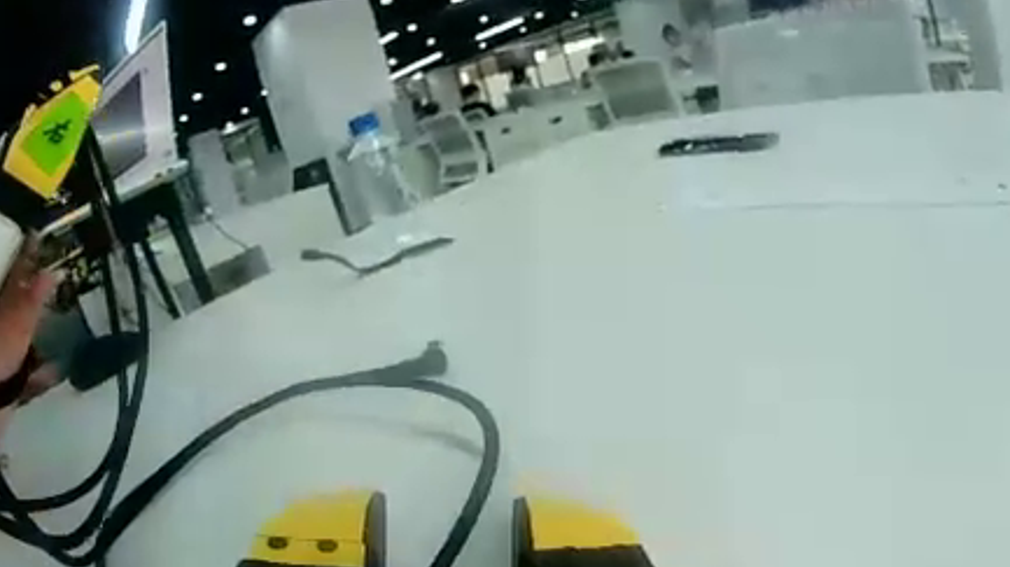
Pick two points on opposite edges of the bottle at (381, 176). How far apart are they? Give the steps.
True span: about 11.7 cm
Endpoints: (359, 118), (396, 216)
Span in pixels = sqrt((396 - 359)^2 + (216 - 118)^2) = 105 px
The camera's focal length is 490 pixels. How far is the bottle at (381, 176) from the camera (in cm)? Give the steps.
Distance from the camera = focal length * true span / span in pixels = 490 * 11.7 / 105 = 54.6 cm
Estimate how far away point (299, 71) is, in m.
4.409
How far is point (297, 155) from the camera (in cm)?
482.6
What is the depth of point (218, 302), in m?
0.527
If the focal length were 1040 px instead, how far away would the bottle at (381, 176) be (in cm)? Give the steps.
Distance from the camera = focal length * true span / span in pixels = 1040 * 11.7 / 105 = 115.9 cm
